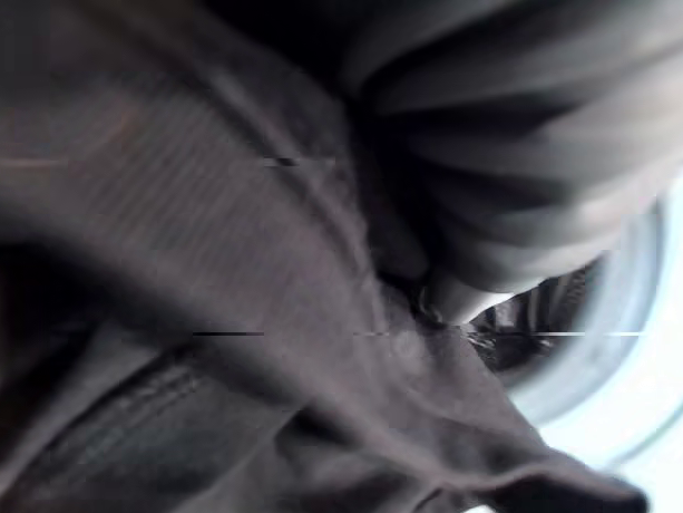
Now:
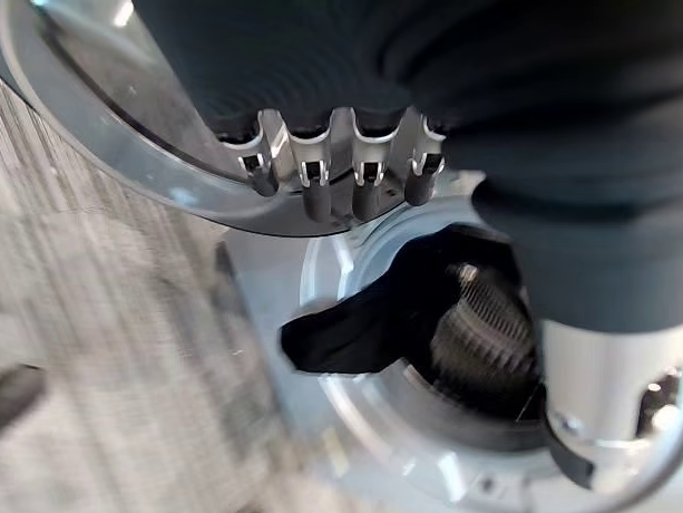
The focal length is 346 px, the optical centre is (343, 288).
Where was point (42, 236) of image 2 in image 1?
out of view
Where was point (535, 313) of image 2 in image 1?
on the gripper
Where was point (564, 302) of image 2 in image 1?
on the gripper
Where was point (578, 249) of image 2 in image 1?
on the gripper
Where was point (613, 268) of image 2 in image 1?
on the gripper
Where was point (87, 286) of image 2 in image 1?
out of view
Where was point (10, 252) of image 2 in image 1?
out of view
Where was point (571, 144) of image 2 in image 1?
on the gripper
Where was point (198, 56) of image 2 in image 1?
on the gripper
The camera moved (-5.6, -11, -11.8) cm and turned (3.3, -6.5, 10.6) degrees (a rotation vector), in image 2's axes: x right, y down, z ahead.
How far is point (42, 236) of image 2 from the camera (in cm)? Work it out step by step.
Match in image 1: out of view, so can't triangulate
Estimated depth ≈ 50.0 cm
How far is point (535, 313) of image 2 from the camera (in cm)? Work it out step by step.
Match in image 1: it moves with the camera, so can't triangulate
Estimated depth ≈ 10.1 cm
